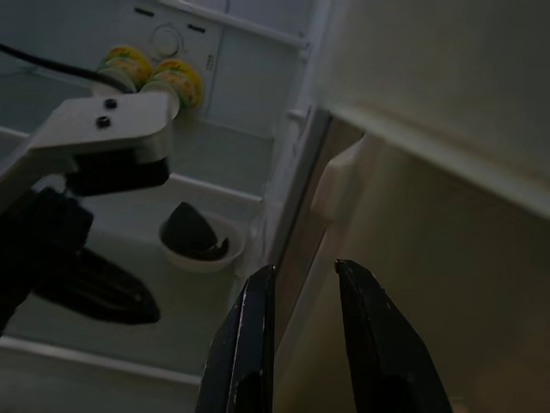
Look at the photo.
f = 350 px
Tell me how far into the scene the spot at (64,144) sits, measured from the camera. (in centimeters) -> Roughly 13.5 cm.
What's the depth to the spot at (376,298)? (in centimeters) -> Roughly 8.5 cm.
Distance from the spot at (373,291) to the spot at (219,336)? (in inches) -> Around 1.5 in.
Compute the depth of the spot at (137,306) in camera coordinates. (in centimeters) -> I'd estimate 18.7 cm.
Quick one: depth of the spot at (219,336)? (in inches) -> Roughly 3.0 in from the viewpoint.
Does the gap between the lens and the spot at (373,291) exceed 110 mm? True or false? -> False
